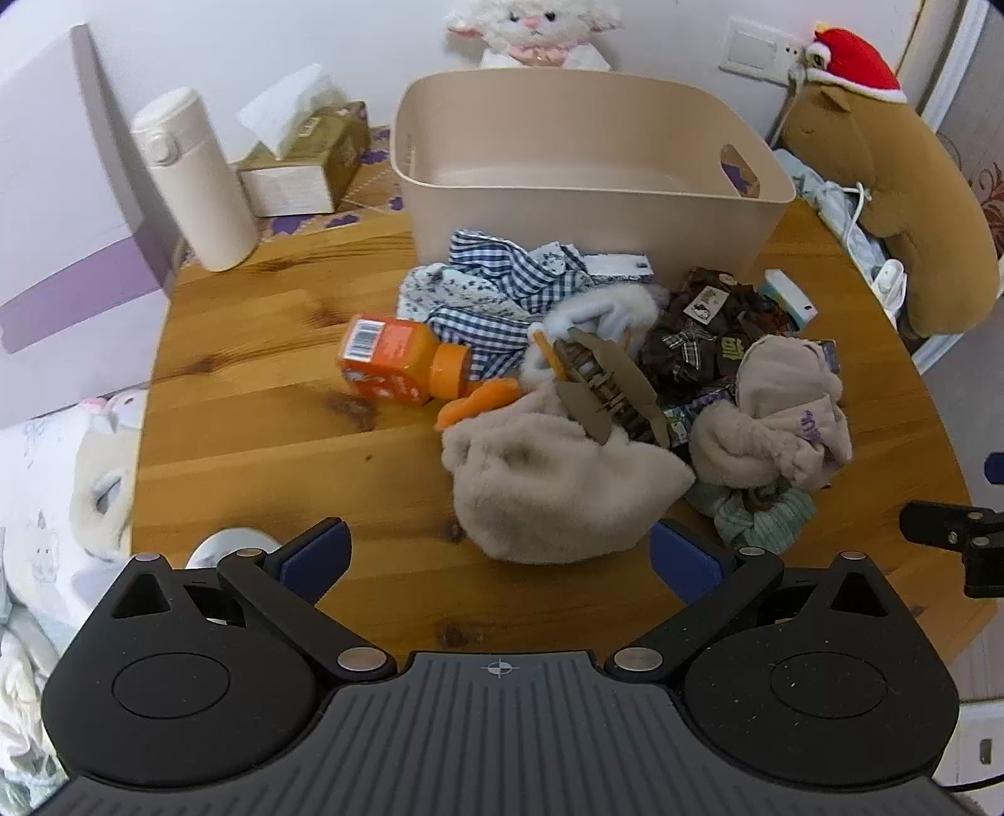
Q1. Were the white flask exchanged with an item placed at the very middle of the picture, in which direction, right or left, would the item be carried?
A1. left

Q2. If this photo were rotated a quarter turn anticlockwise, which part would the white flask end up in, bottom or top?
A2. bottom

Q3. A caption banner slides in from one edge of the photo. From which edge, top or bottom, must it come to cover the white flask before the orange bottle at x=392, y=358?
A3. top

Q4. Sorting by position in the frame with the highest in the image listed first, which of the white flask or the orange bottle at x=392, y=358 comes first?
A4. the white flask

